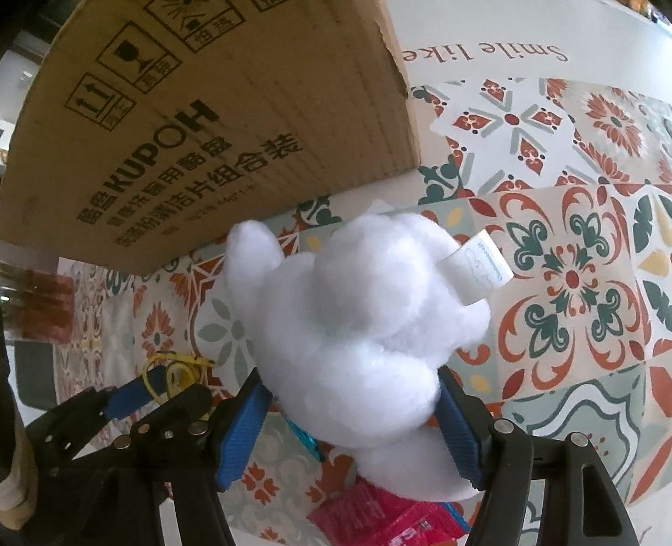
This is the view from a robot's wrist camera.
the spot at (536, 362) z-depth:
10 centimeters.
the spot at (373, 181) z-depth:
14 centimeters.
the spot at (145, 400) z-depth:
14 centimeters.
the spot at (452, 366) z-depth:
11 centimeters.
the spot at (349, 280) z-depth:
7 centimeters.
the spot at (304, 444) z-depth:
13 centimeters.
